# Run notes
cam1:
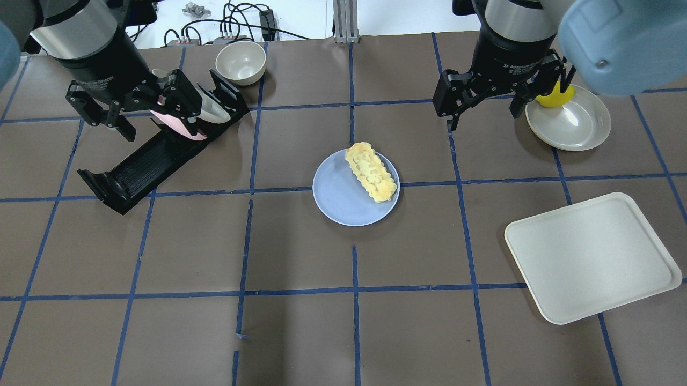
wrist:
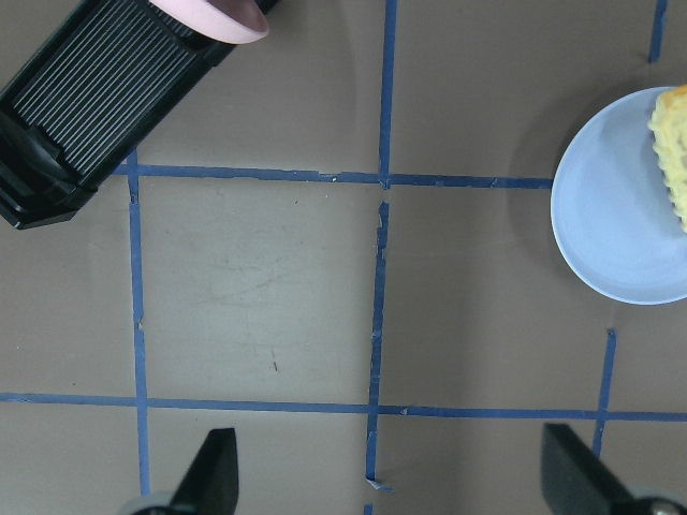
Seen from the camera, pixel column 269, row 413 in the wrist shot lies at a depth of fifty-two centimetres.
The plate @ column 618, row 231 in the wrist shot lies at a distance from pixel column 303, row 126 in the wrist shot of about thirty-two centimetres.
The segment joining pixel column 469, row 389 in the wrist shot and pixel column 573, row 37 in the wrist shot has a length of thirty-five centimetres.
